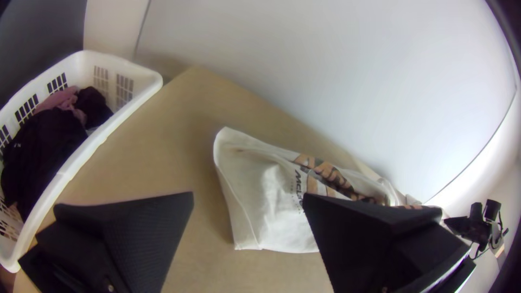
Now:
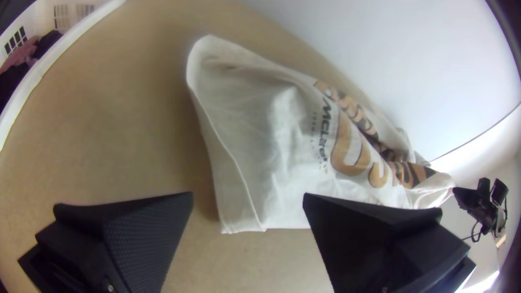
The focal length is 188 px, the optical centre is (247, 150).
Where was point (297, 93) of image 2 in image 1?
[280, 167]
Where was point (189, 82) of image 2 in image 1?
[215, 161]
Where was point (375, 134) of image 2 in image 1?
[351, 187]
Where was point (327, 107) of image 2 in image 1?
[298, 176]
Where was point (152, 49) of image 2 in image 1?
[188, 133]
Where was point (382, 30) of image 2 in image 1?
[364, 95]
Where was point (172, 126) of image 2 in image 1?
[205, 187]
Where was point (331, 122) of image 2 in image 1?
[302, 185]
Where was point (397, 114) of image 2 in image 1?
[387, 165]
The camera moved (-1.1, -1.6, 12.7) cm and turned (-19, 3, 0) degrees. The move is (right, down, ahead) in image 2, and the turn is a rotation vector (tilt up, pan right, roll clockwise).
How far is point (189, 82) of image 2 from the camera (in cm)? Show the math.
Same point in image 1: (215, 161)
Lens distortion: too large to triangulate
Depth ≈ 18.5 cm
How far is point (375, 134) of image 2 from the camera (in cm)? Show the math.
Same point in image 1: (351, 187)
Lens distortion: too large to triangulate
Depth ≈ 28.6 cm
